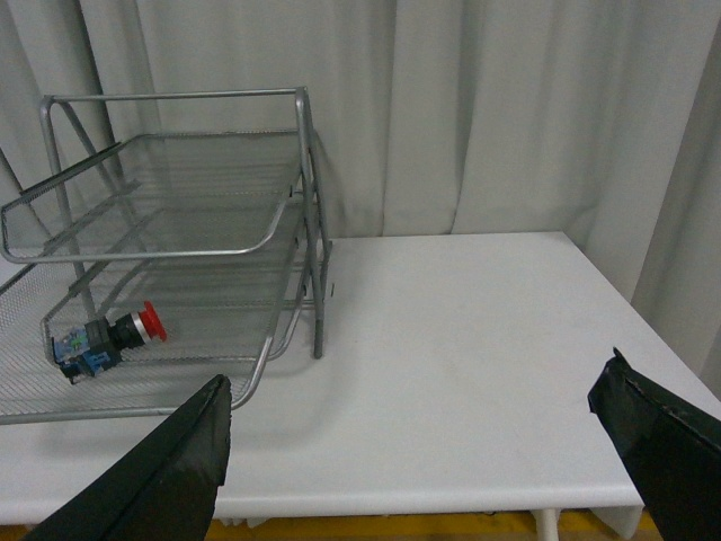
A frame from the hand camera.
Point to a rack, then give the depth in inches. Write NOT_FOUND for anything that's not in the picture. (306, 225), 19.5 inches
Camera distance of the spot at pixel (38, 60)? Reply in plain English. The distance between the camera and the spot at pixel (38, 60) comes out to 22.7 inches.
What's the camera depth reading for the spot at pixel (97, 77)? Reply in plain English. In this image, the depth of the spot at pixel (97, 77) is roughly 24.0 inches.
